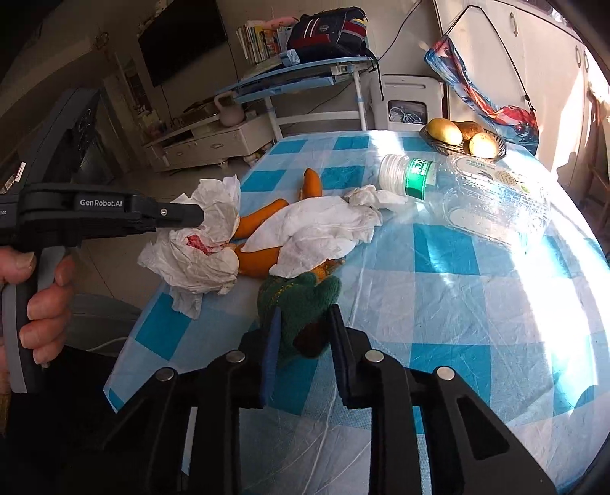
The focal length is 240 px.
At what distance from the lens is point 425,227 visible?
18.6 cm

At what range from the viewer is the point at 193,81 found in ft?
4.84

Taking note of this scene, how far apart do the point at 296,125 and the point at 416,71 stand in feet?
3.02

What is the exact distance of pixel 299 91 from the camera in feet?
4.11

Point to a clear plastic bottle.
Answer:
[415,178]

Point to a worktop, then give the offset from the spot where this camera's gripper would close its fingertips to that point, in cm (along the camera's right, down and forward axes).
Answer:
(438, 289), offset (9.2, -1.3, 1.4)

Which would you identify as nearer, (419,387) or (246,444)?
(419,387)

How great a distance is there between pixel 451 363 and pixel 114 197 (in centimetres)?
20.8

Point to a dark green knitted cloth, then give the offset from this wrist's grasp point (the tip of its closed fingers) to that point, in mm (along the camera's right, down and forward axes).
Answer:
(300,300), offset (-3, -13, -11)

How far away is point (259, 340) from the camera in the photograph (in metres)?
0.08

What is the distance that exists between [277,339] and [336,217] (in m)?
0.14

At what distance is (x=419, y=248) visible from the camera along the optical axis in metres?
0.17

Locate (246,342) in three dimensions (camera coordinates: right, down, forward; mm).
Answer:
(-23, 34, 84)

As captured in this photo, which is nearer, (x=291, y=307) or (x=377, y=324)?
(x=291, y=307)

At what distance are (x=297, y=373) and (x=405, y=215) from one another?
16.3 centimetres

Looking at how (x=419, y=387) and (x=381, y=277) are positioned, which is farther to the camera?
(x=381, y=277)

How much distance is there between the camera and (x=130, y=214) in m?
0.10

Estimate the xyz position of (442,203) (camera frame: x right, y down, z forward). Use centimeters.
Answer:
(11.3, -4.3, 16.6)

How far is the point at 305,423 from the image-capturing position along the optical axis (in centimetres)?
10.4

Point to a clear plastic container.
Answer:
[500, 205]

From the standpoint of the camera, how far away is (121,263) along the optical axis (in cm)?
109.8
